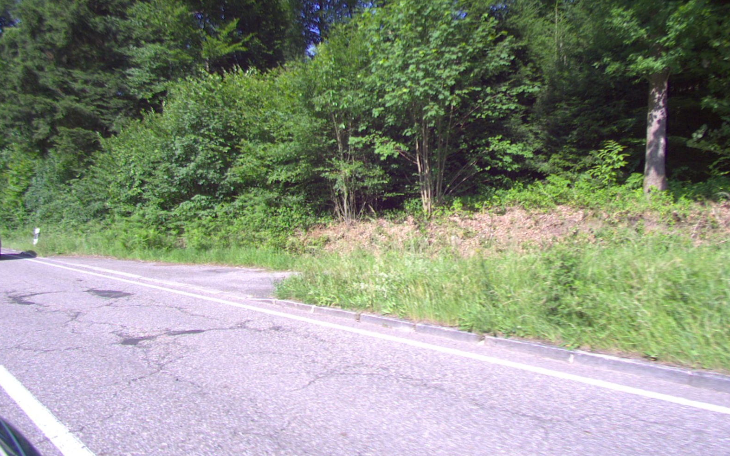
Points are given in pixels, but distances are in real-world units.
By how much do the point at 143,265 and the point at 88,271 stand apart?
194 cm

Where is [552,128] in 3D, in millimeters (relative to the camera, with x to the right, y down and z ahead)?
(6552, -3398, 15854)

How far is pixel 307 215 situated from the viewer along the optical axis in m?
18.0

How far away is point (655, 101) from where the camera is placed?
13767 millimetres

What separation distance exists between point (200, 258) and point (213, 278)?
407 centimetres

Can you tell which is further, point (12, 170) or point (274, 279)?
point (12, 170)

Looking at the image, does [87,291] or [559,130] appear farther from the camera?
[559,130]

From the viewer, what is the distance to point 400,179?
1636 centimetres

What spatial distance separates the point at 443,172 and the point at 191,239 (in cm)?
1036

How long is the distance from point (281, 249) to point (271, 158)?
10.0ft

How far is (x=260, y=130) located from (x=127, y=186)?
21.6 ft

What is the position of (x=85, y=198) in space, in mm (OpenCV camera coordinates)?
(-14405, -1488, 24390)

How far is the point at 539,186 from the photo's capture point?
50.9 ft

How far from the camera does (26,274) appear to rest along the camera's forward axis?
44.0 feet

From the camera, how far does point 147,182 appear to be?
1921 cm

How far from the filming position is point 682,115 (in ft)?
41.7

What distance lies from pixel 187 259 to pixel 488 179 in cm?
1062

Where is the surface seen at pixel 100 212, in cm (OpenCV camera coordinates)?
(-1367, -81, 2444)

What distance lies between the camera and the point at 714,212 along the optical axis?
10.2 m

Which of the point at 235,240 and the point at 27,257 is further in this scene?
the point at 27,257

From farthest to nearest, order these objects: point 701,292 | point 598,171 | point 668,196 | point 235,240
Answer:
point 235,240 → point 598,171 → point 668,196 → point 701,292

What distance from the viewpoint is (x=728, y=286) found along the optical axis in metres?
4.36

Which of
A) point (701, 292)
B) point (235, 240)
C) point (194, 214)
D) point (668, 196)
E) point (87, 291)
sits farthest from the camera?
point (194, 214)
